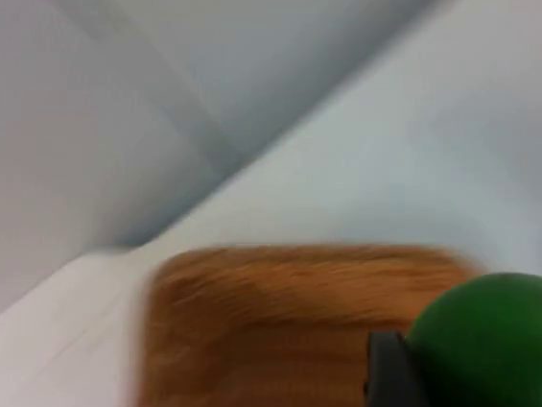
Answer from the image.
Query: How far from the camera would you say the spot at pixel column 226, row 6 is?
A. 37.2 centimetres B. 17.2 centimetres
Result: A.
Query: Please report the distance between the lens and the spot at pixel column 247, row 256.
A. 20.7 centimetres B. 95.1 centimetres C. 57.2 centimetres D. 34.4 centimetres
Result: D.
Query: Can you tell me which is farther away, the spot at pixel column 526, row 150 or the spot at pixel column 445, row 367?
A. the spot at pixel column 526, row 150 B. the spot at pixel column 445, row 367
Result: A.
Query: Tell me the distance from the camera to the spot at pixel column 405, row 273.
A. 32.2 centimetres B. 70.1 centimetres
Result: A.
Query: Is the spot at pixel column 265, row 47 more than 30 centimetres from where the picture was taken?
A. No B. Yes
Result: B.
